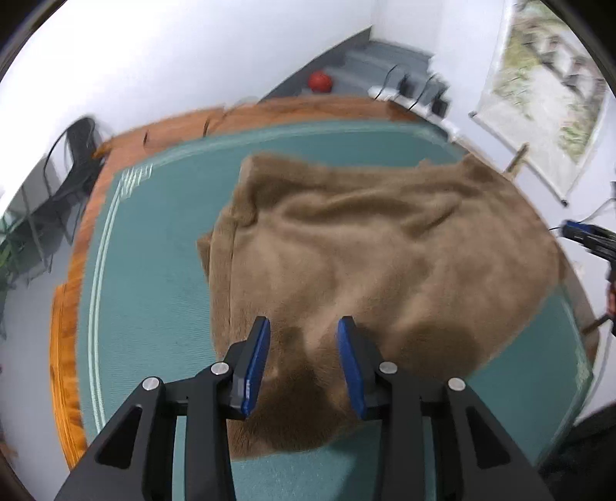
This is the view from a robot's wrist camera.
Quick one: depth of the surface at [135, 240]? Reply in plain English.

Depth: 25.7 centimetres.

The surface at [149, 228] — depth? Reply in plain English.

Its depth is about 26.9 centimetres.

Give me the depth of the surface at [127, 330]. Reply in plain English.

Maybe 19.2 centimetres.

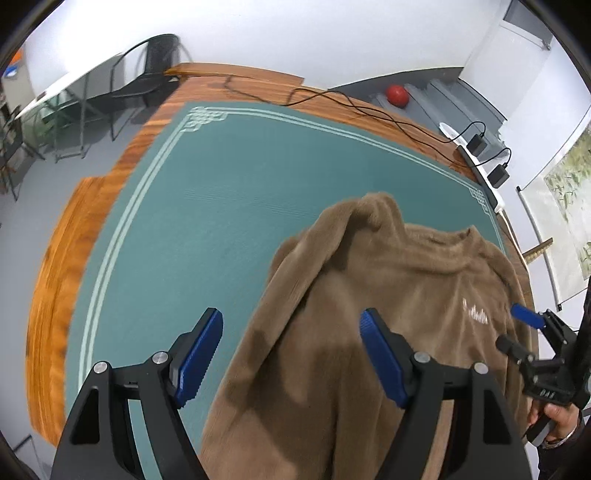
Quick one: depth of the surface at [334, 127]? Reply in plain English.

Depth: 38.7 centimetres.

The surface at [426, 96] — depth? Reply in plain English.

Its depth is about 139.7 centimetres.

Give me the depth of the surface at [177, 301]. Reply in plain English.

Maybe 20.6 centimetres.

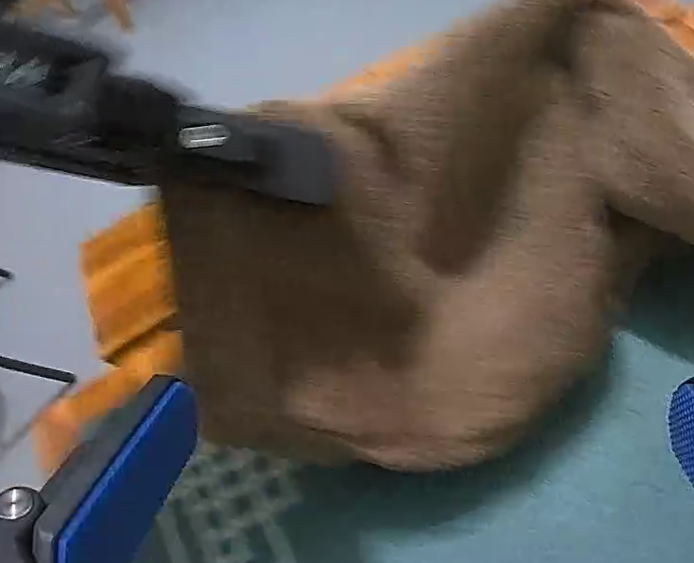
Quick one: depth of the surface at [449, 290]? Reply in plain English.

Depth: 16.8 centimetres.

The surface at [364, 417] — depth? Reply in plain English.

Its depth is about 16.6 centimetres.

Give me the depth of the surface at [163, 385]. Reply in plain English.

Maybe 10.8 centimetres.

